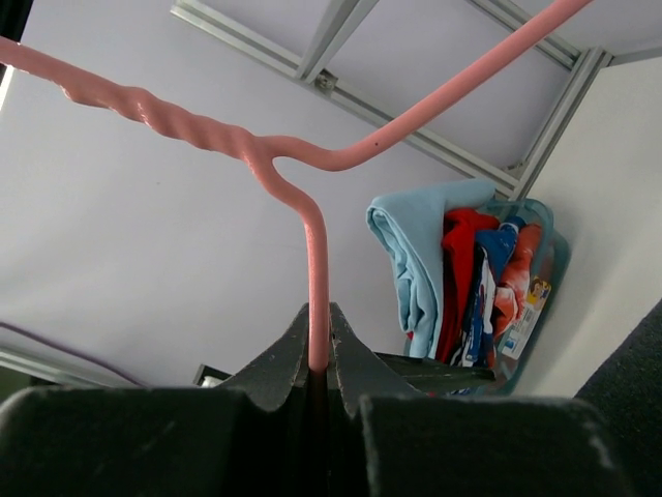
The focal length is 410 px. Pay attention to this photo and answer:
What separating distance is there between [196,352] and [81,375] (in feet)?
0.70

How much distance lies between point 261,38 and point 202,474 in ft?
2.43

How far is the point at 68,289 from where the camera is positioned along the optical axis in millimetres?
754

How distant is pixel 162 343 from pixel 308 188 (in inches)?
16.73

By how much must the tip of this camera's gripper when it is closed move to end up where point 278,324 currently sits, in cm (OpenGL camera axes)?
(-10.4, -13.0, -69.2)

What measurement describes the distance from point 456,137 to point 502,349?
42.8 centimetres

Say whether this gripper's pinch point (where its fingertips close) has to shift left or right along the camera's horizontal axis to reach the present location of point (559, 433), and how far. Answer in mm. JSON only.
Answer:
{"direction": "right", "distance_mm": 22}

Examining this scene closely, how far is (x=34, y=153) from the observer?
0.69 meters

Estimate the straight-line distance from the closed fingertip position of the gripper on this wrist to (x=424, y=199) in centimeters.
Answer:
42.2

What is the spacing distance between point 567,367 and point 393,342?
40.3 centimetres

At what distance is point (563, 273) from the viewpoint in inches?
24.71

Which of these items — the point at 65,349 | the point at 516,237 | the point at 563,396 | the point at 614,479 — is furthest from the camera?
the point at 65,349

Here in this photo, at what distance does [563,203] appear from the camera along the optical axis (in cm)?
68.7

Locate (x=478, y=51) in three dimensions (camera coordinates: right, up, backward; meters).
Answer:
(0.282, 0.383, -0.768)

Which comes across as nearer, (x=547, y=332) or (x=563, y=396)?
(x=563, y=396)

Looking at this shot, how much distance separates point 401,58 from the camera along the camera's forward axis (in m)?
0.75

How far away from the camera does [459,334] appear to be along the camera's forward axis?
572 millimetres

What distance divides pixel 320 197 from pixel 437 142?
241 mm

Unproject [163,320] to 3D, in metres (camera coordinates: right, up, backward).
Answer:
(-0.330, -0.135, -0.799)

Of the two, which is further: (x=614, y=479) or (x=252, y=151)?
(x=252, y=151)

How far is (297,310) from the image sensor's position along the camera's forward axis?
84.3 centimetres

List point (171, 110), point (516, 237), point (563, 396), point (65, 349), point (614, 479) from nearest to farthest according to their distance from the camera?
point (614, 479)
point (171, 110)
point (563, 396)
point (516, 237)
point (65, 349)

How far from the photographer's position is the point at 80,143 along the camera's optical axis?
2.286 feet

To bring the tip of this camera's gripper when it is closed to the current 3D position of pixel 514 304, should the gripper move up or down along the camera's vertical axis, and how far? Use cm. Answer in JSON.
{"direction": "down", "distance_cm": 5.0}

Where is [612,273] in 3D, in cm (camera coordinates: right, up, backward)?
(38.7, -3.0, -55.0)

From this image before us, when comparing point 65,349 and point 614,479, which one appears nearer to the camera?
point 614,479

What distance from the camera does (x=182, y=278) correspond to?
784 millimetres
